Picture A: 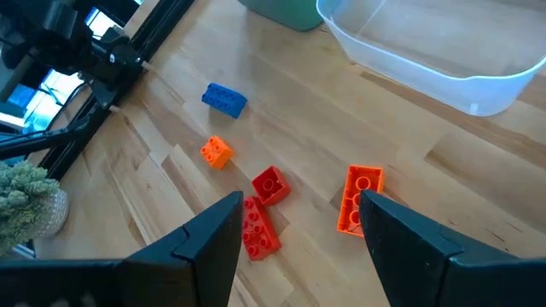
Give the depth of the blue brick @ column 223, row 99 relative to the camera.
roughly 390 mm
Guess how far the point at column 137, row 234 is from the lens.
roughly 414 mm
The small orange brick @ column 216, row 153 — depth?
roughly 365 mm
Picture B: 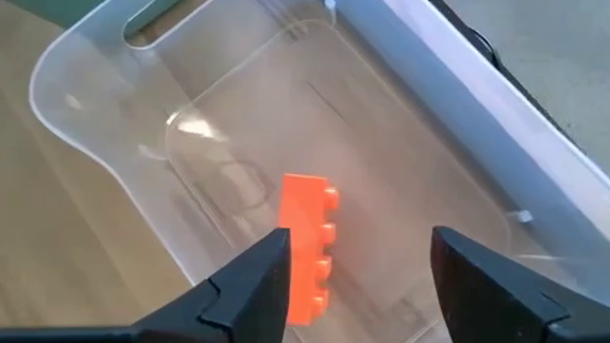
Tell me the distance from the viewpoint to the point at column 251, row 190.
roughly 224 mm
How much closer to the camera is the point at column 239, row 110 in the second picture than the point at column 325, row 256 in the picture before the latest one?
47 mm
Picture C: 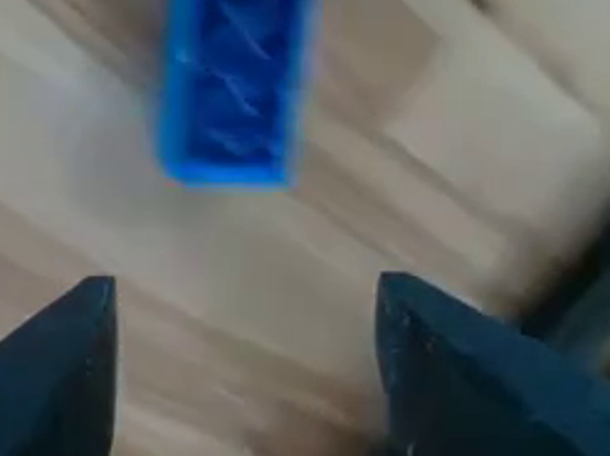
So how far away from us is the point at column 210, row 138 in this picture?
roughly 212 mm
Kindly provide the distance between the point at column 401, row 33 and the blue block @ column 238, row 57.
roughly 59 mm
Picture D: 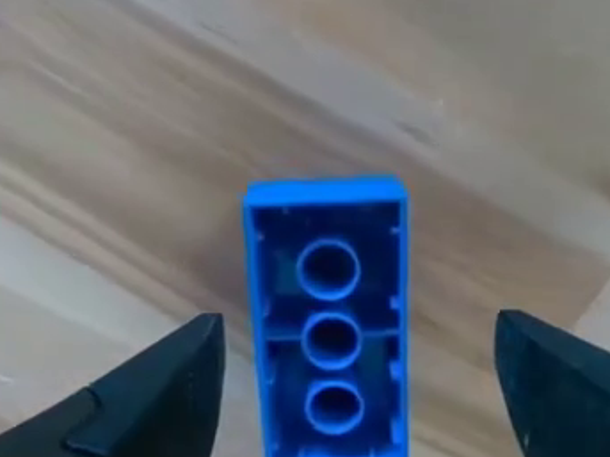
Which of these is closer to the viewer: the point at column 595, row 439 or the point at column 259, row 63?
the point at column 595, row 439
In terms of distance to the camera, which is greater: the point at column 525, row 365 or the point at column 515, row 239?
the point at column 515, row 239
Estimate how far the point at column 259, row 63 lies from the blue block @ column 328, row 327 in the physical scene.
roughly 61 mm
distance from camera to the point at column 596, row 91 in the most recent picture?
roughly 130 mm
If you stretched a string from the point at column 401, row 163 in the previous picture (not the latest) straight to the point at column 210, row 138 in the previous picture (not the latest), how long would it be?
roughly 72 mm
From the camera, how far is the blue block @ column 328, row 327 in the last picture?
roughly 126 mm
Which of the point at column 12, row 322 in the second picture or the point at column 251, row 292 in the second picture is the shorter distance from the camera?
the point at column 251, row 292 in the second picture
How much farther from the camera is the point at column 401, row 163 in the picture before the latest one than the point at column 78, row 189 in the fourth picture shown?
120 mm
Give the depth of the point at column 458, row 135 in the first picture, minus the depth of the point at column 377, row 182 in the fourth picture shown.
130 mm
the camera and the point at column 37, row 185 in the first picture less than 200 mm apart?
no
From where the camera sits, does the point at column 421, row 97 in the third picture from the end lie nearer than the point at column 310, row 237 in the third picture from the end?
no
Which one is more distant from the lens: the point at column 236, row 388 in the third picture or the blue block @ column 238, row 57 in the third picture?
the point at column 236, row 388 in the third picture
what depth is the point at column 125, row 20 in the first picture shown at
roughly 844 mm
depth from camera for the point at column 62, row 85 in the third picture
roughly 213 mm
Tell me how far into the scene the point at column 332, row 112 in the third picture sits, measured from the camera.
roughly 243 mm
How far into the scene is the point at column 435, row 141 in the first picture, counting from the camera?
roughly 264 mm
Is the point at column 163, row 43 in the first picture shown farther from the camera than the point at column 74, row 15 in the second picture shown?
yes
